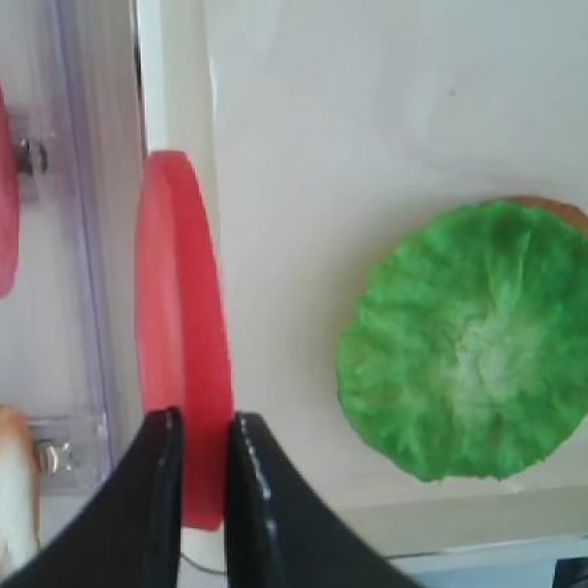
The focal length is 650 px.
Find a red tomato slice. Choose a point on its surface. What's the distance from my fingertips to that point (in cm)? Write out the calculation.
Where the fingertips would meet: pixel (206, 440), depth ≈ 12.1 cm
Red tomato slice: pixel (182, 345), depth ≈ 10.6 cm
Forward = object depth - fingertip depth = 10.6 - 12.1 = -1.5 cm
Right of the fingertips ≈ -0.4 cm
Down from the fingertips ≈ -1.9 cm
Distance = sqrt(forward^2 + right^2 + down^2) = sqrt((-1.5)^2 + (-0.4)^2 + (-1.9)^2) = 2.5 cm
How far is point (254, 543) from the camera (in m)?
0.078
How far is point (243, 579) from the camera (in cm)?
9.0
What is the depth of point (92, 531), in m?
0.078
